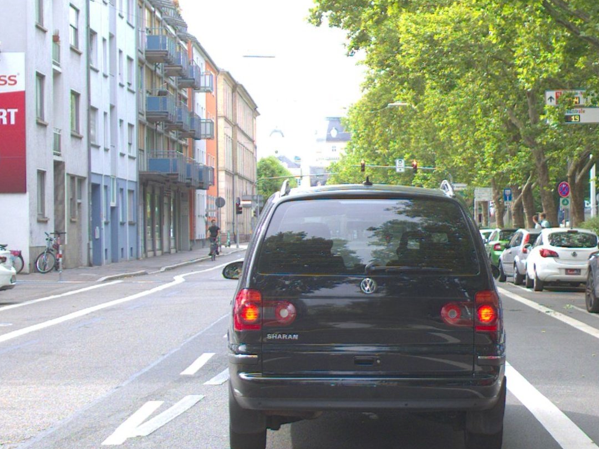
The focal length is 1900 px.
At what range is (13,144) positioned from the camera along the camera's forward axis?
181ft

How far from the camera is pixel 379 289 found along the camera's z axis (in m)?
11.0

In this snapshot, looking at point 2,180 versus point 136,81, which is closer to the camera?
point 2,180

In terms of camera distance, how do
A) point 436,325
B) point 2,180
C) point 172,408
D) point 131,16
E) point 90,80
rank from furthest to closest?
point 131,16, point 90,80, point 2,180, point 172,408, point 436,325

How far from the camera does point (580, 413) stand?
14763 mm

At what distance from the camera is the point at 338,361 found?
36.1 feet

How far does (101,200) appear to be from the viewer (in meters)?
67.3

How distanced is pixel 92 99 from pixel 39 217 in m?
11.3

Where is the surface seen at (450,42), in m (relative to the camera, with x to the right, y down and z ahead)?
(4.82, -5.75, 60.52)

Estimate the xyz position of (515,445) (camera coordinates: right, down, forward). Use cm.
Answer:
(131, 133, 1146)

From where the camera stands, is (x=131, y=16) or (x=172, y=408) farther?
(x=131, y=16)

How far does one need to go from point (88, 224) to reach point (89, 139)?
2.79 m

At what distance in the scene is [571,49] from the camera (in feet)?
195

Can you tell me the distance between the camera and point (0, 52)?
5529 centimetres

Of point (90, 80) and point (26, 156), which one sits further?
point (90, 80)

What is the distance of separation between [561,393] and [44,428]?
198 inches

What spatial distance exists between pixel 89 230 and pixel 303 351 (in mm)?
52702

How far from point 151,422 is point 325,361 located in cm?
336

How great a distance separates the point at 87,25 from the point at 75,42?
165 centimetres

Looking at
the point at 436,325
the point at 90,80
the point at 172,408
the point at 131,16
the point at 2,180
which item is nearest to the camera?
the point at 436,325

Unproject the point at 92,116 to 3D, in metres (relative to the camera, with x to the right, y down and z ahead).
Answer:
(-7.11, -3.68, 65.80)

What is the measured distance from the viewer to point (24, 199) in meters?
55.3

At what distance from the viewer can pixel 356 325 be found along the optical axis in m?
11.0
